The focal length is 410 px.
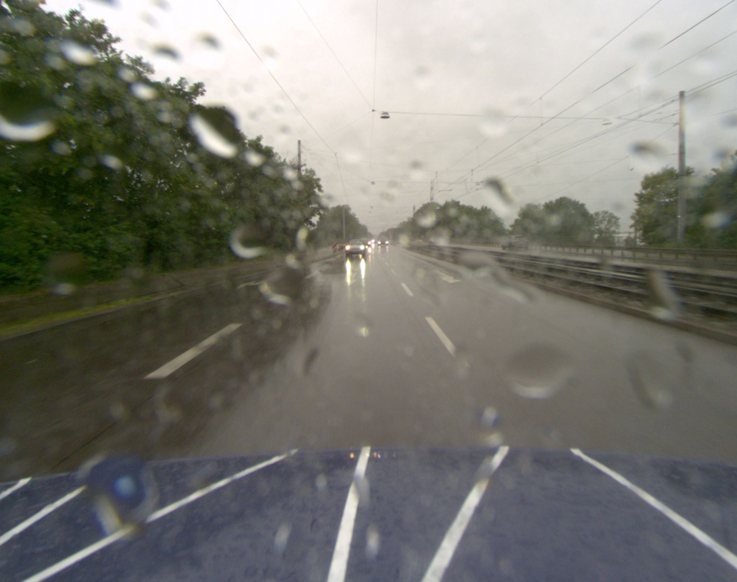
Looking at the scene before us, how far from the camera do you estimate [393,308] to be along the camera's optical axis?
9.48 metres

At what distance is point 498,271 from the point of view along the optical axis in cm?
1544

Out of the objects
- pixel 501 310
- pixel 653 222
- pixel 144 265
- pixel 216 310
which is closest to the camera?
pixel 501 310

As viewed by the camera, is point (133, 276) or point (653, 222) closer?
point (133, 276)

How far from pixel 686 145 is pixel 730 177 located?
4728mm

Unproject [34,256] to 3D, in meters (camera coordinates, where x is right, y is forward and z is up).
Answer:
(-9.87, 11.95, 1.04)

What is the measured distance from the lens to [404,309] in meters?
9.26

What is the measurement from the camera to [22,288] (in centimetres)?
1171

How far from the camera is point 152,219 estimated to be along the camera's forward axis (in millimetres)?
16806

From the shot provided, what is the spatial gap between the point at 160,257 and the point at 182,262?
7.32 feet

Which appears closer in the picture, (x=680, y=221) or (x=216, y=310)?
(x=216, y=310)

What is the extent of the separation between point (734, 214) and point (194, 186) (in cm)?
3366

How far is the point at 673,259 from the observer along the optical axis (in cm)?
2517

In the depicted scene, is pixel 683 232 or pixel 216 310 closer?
pixel 216 310

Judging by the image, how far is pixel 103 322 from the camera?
8.89 meters

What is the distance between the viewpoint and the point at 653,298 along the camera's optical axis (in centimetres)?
969

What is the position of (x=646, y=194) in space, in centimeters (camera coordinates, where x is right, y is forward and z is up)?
(2563, 3717, 905)

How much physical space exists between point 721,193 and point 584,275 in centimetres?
2202

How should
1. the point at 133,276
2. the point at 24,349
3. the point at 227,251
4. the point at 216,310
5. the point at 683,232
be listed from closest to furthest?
the point at 24,349 < the point at 133,276 < the point at 216,310 < the point at 227,251 < the point at 683,232

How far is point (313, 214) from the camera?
51.2 m

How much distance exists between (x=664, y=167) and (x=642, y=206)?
186 inches

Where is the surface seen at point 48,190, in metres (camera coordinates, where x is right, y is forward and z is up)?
(-10.64, 13.17, 3.35)

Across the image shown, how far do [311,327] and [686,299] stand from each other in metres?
8.51
